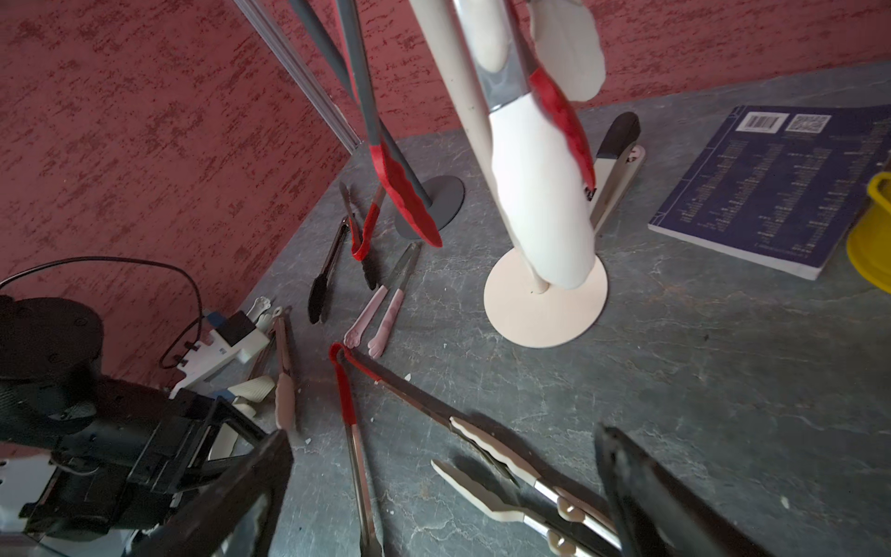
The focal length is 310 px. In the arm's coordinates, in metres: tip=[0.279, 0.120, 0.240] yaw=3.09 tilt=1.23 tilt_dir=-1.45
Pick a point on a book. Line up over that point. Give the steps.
Book: at (768, 198)
Where the gripper would land: (568, 524)
Error right in the image ≈ 0.246 m
Error up in the image ≈ 0.224 m
Image right, in the arm's axes = (cos(yaw), sin(yaw)) = (cos(3.09), sin(3.09)) = (-0.999, 0.052)
Image up, in the arm's axes = (-sin(yaw), cos(yaw)) = (-0.052, -0.999)
Move = error right * image right + error up * image up = 0.246 * (-0.999, 0.052) + 0.224 * (-0.052, -0.999) = (-0.257, -0.211) m
Goal = tip + move = (0.279, 0.120) + (-0.257, -0.211) = (0.022, -0.091) m
Distance to move = sqrt((-0.257)^2 + (-0.211)^2) = 0.333 m
Lined up already (within 0.02 m)? 0.333 >= 0.02, so no
